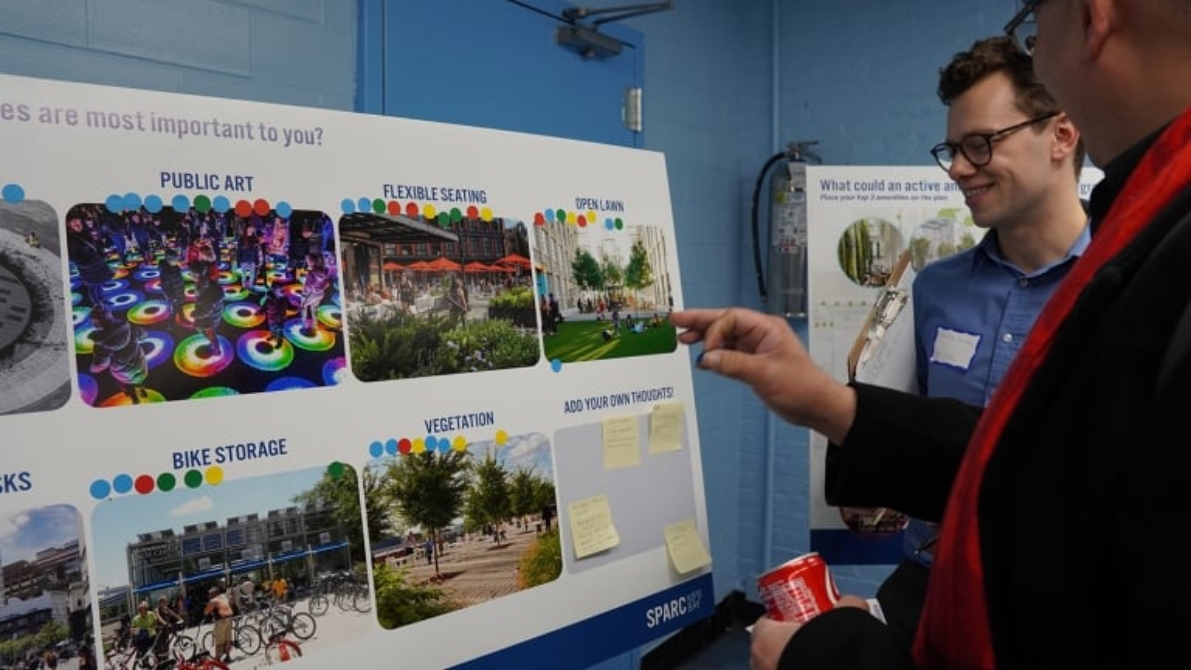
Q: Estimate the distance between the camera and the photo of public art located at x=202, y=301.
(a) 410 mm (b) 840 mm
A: (b) 840 mm
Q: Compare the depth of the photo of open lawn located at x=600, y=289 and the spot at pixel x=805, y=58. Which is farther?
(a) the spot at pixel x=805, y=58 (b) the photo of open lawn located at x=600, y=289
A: (a) the spot at pixel x=805, y=58
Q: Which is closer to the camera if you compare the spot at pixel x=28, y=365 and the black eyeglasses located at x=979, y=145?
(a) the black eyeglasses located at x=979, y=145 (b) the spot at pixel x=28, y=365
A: (b) the spot at pixel x=28, y=365
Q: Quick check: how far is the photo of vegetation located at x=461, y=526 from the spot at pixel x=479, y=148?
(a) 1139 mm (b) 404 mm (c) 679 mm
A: (b) 404 mm
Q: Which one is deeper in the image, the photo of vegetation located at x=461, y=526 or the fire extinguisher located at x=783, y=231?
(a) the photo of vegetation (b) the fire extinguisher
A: (b) the fire extinguisher
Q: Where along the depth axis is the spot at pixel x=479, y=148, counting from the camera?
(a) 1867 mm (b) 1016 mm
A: (b) 1016 mm
